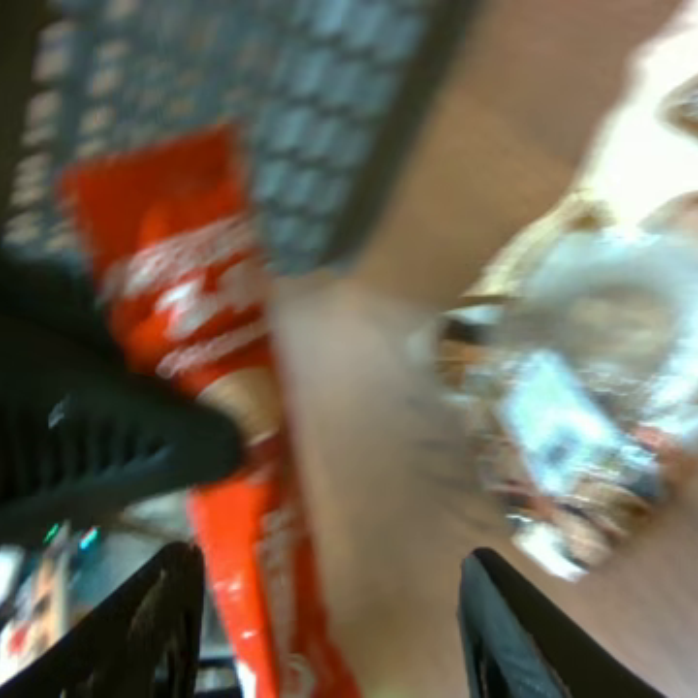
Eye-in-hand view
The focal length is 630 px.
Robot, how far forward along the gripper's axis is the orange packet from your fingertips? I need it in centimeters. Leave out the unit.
4.1
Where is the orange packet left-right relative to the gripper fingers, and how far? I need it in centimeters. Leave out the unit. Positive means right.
-3.2
